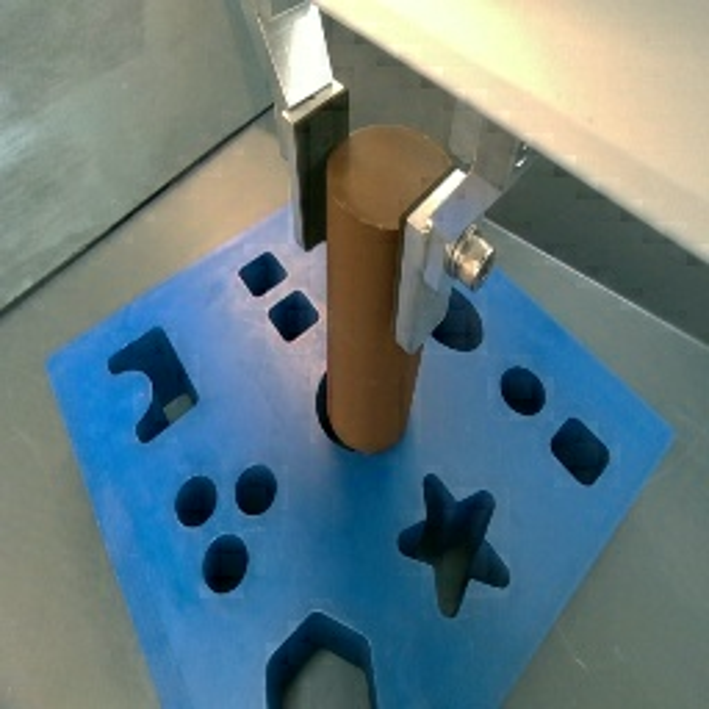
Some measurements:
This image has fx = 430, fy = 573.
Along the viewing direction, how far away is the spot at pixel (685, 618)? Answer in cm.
21.3 cm.
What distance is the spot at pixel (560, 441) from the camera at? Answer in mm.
217 mm.
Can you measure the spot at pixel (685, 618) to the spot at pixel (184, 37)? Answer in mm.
486 mm.
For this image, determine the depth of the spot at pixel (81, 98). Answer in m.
0.346 m.
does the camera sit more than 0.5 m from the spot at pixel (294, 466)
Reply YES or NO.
NO.
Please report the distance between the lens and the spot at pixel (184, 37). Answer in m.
0.396 m.
